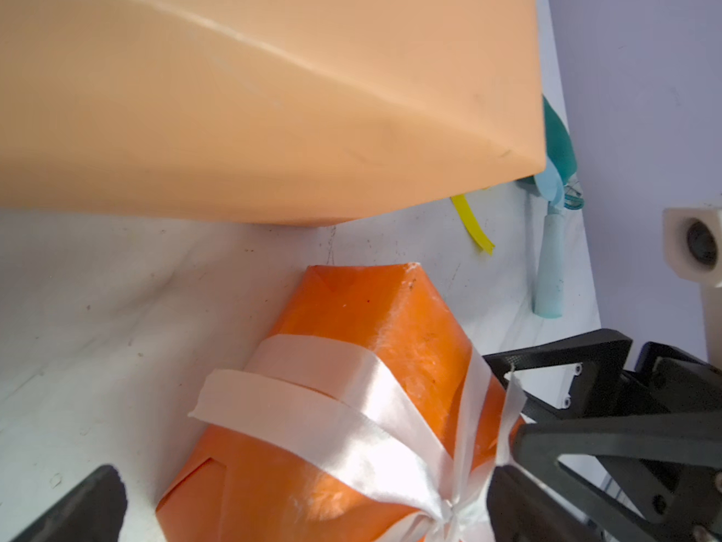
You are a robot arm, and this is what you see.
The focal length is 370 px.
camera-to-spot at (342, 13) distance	7 centimetres
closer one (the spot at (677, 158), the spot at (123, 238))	the spot at (123, 238)
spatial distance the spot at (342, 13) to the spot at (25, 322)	15 centimetres
